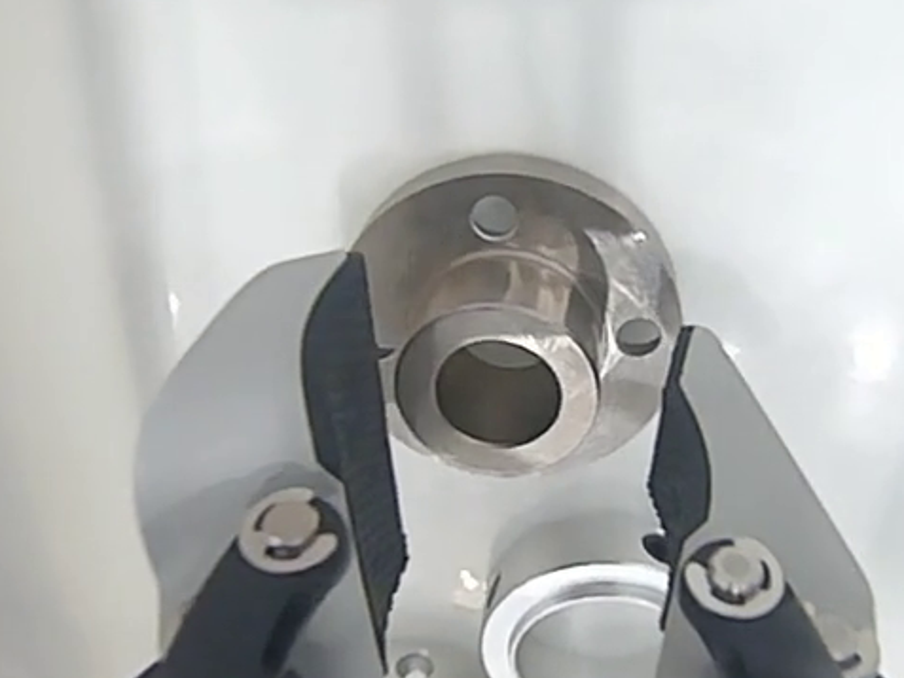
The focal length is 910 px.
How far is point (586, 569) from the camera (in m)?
0.165
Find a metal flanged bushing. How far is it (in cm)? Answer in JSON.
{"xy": [529, 311], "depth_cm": 12.2}
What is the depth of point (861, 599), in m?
0.092
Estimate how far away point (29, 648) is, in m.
0.201
